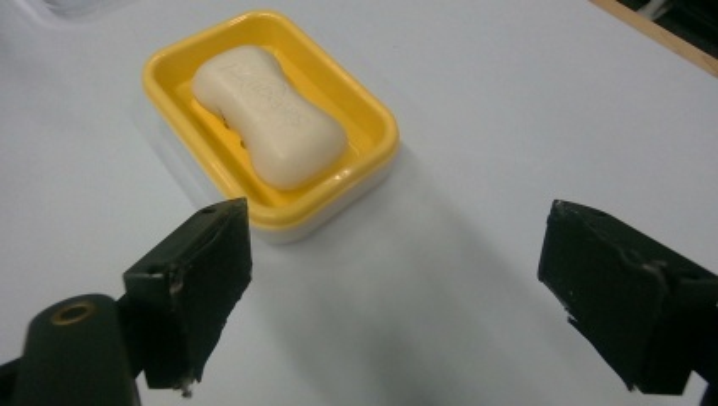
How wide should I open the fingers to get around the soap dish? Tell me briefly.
The width of the soap dish is 9.2 centimetres.
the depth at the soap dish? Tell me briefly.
From the viewpoint of this photo, the soap dish is 16.4 centimetres away.
